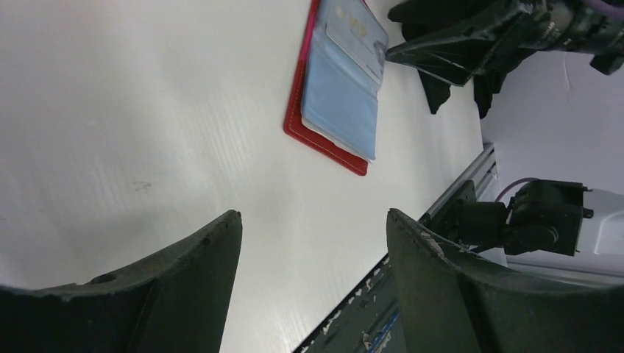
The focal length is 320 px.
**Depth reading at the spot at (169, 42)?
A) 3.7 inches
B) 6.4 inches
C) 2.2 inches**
B) 6.4 inches

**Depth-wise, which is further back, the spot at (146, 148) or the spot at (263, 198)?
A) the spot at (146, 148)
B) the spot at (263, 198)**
B) the spot at (263, 198)

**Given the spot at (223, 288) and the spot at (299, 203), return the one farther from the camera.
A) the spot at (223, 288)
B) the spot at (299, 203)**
B) the spot at (299, 203)

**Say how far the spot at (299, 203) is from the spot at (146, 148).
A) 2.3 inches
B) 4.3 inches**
B) 4.3 inches

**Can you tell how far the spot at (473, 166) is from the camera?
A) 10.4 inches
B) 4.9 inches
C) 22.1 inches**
C) 22.1 inches

